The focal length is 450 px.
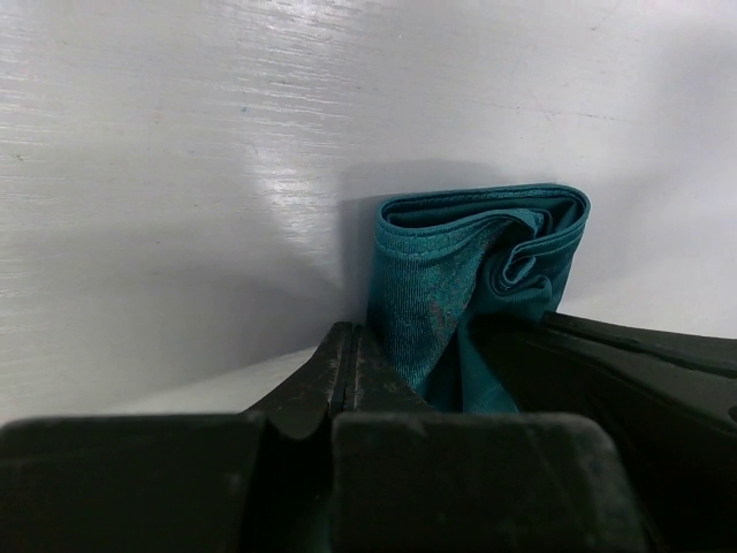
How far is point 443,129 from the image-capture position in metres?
0.129

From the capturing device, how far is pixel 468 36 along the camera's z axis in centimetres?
11.8

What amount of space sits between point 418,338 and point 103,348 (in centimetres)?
8.8

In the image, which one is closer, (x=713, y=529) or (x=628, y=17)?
(x=713, y=529)

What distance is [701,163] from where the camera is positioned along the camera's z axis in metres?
0.197

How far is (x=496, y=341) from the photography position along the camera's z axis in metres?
0.145

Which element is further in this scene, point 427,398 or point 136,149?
point 427,398

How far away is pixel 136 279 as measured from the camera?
111 millimetres

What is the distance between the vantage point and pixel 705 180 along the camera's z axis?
0.205 meters

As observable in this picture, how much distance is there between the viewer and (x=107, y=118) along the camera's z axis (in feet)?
0.301

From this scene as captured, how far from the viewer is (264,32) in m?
0.096

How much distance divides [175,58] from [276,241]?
0.161ft

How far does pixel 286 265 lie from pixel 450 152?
0.059m

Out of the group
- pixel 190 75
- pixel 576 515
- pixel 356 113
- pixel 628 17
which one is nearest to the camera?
pixel 576 515

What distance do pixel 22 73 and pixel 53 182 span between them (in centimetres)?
2.1

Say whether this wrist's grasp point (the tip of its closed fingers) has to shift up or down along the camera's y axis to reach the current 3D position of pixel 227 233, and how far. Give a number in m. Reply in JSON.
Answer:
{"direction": "up", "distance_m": 0.029}

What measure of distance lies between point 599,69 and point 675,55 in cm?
3.6

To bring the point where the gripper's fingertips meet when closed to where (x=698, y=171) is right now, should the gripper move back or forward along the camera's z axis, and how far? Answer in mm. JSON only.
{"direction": "forward", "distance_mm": 49}

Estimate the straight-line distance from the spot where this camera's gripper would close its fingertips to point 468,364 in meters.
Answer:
0.041

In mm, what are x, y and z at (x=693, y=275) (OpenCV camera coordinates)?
(180, -4, 250)

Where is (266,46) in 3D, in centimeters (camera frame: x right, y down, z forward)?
(-2.3, -5.2, 9.8)

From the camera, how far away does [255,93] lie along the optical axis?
10.2 cm

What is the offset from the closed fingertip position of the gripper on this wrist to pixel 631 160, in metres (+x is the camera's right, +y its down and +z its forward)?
(0.107, -0.064, 0.024)

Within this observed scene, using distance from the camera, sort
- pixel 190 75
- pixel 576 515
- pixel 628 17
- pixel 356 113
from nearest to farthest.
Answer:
1. pixel 576 515
2. pixel 190 75
3. pixel 356 113
4. pixel 628 17

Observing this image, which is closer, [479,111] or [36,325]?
[36,325]

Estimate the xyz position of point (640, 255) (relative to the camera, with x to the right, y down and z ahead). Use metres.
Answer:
(0.128, -0.013, 0.213)
